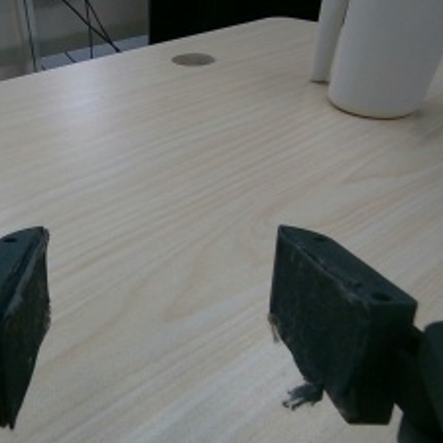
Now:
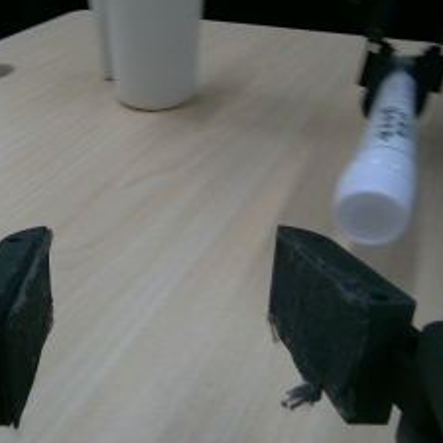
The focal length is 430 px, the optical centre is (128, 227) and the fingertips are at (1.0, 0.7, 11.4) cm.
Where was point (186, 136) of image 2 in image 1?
[410, 148]
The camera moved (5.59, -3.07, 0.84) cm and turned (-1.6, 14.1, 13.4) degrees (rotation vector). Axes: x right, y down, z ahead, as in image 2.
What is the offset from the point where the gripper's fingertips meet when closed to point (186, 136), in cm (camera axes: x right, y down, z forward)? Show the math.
In image 1: (410, 148)
Lens distortion: small
With the camera's turn undone = (410, 148) rotated by (1.6, -14.1, -13.4) degrees = (256, 100)
Parallax in x = 256 - 186 = 70 px
Pixels from centre = 256 - 128 = 128 px
Depth = (focal length * move right - pixels from centre * move ahead) / parallax = (430 * 5.59 - 128 * 0.84) / 70 = (2403.7 - 107.52) / 70 = 2296.18 / 70 = 32.8 cm
Right of the camera = (x - centre x) * depth / focal length = (186 - 128) * 32.8 / 430 = 4.4 cm
Down from the camera = (y - centre y) * depth / focal length = (136 - 227) * 32.8 / 430 = -6.9 cm
Offset = (right, down, depth) - fingertips = (4.4, -6.9, 32.8) - (1.0, 0.7, 11.4) = (3.4, -7.6, 21.4) cm
Is that point where the fingertips would close? no
